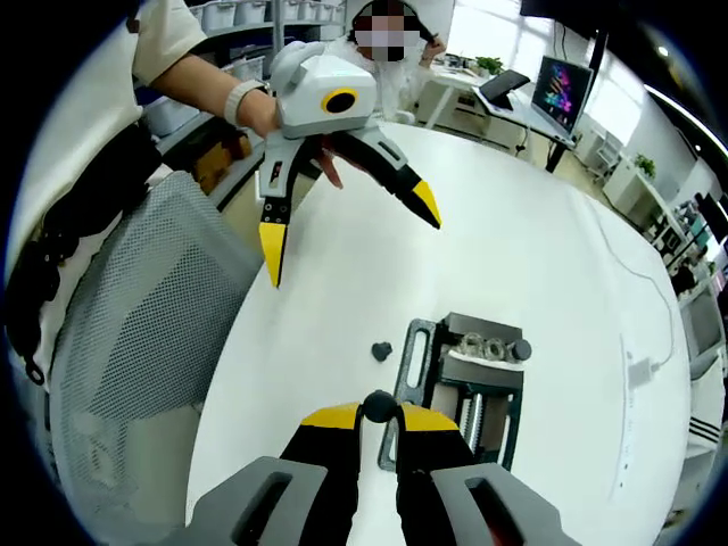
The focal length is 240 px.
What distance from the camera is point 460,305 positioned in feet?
0.844

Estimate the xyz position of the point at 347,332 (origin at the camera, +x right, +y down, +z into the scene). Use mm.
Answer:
(-26, 44, 235)

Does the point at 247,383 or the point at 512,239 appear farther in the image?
the point at 512,239

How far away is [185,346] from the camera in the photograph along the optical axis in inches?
8.12

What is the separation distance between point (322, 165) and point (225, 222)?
5.01 inches

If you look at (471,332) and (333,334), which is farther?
(333,334)

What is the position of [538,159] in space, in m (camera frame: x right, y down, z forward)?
(1.872, -1.466, 1.992)

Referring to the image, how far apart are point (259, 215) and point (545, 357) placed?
155.2cm

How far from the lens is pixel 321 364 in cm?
21.7

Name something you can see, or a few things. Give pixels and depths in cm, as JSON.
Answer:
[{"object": "dark stopper", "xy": [378, 403], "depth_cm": 11.6}]

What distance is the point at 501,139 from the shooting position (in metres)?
2.158

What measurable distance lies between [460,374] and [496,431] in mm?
72

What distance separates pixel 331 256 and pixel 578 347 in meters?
0.352

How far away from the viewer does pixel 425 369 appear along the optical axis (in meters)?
0.215

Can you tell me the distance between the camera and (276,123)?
17.4 cm

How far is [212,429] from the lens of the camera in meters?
0.170

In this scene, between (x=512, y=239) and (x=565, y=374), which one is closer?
(x=565, y=374)

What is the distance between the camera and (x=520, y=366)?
0.178 m
